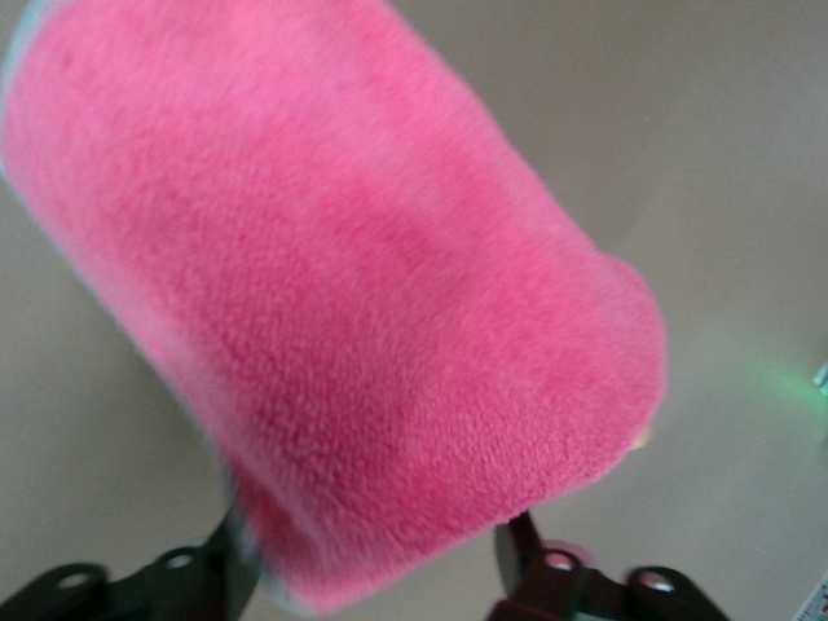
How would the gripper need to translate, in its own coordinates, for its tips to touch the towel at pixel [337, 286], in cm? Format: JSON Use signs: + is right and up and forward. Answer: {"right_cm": -1.3, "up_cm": 7.2, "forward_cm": -1.0}
